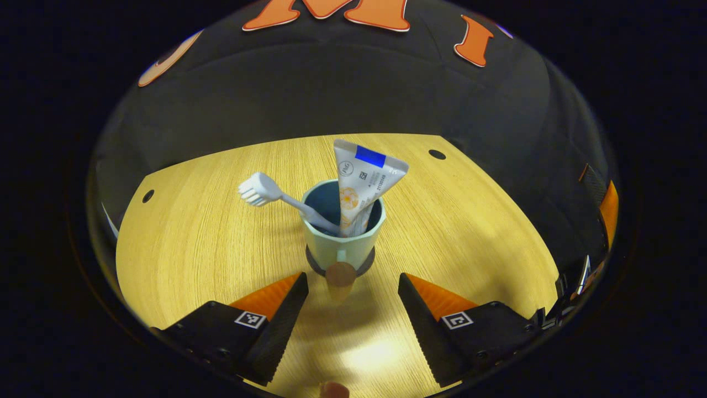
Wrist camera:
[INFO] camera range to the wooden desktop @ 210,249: 24.3cm
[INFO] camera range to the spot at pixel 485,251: 26.9cm
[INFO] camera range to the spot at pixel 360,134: 47.1cm
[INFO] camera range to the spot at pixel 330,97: 33.7cm
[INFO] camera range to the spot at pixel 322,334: 16.9cm
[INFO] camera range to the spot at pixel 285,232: 28.3cm
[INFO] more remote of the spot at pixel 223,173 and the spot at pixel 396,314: The spot at pixel 223,173
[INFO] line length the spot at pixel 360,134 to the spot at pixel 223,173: 39.6cm
